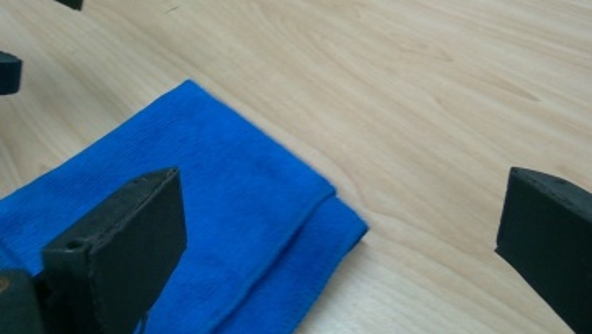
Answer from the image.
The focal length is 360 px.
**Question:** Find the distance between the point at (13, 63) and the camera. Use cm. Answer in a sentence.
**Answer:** The point at (13, 63) appears at a camera distance of 17.3 centimetres.

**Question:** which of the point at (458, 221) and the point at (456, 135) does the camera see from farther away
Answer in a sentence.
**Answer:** Looking at the point at (458, 221) and the point at (456, 135), the one further back is the point at (456, 135).

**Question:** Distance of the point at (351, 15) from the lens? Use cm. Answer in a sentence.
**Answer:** The distance from the camera to the point at (351, 15) is 33.8 centimetres.

